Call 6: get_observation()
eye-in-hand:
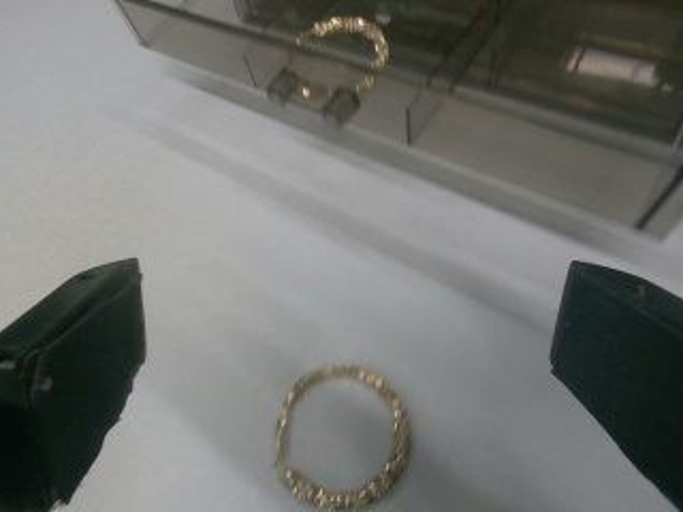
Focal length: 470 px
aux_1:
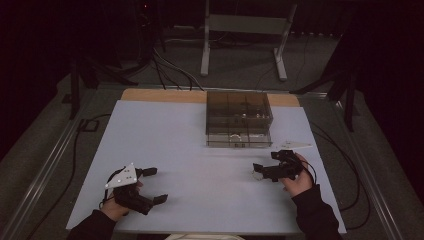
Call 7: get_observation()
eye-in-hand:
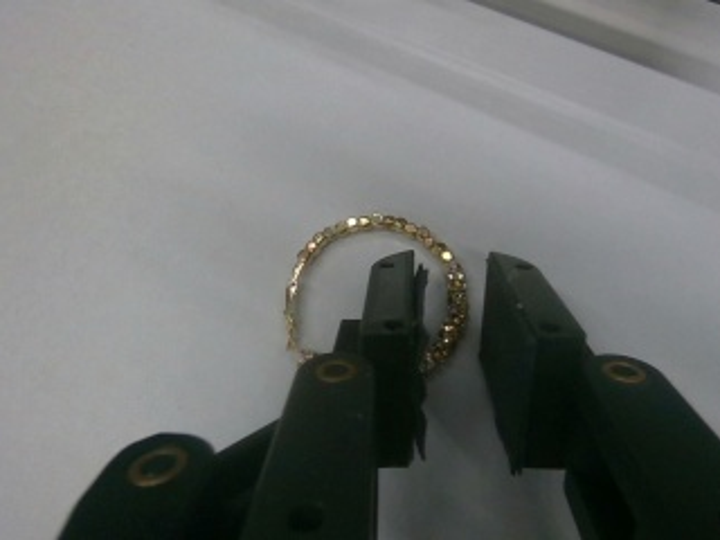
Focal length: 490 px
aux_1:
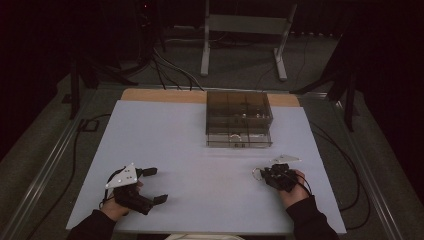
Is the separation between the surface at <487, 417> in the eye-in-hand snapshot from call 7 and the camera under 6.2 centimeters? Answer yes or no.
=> No
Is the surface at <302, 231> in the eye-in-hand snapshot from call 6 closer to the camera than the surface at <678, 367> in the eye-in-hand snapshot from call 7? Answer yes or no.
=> No
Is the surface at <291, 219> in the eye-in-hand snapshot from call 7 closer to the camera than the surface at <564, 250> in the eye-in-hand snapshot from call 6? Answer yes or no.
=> Yes
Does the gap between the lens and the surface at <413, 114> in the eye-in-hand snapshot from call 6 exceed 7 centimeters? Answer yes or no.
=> Yes
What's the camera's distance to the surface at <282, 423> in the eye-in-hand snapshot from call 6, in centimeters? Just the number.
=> 15.2
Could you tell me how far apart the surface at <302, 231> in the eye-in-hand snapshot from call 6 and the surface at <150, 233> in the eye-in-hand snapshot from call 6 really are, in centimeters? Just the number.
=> 6.9
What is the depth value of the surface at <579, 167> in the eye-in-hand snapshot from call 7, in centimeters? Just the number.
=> 12.7
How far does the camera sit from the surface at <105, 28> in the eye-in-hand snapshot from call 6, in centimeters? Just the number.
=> 29.4
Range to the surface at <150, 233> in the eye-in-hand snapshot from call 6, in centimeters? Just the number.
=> 20.0
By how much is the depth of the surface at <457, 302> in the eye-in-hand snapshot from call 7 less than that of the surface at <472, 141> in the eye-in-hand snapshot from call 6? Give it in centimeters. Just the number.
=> 3.0
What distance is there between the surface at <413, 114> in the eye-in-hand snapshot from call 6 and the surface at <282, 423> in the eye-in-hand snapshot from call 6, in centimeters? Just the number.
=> 10.8
